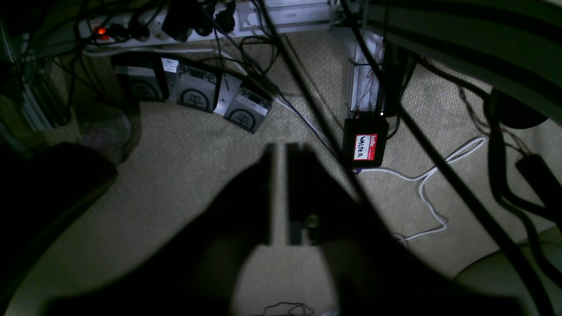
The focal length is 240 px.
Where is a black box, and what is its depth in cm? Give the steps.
Position in the image: (366, 141)
Edges: (343, 142), (385, 142)
Size in the image = 385 − 343 = 42 px
Actual size ≈ 10.2 cm
Depth = focal length × actual size / size in the image = 240 × 10.2 / 42 = 58.3 cm
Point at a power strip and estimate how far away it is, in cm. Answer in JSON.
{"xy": [156, 31], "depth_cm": 42.0}
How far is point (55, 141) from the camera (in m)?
0.67
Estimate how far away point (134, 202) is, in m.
0.84
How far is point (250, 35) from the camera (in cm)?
45.3
